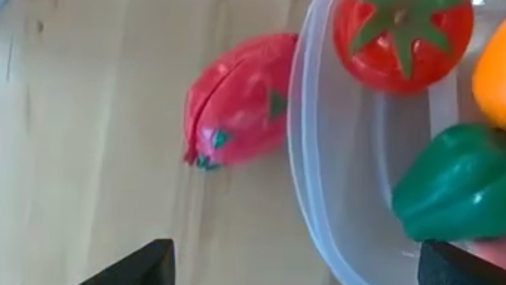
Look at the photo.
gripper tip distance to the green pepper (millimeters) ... 100
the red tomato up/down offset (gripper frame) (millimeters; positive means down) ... -51
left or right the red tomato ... right
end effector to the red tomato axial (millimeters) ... 93
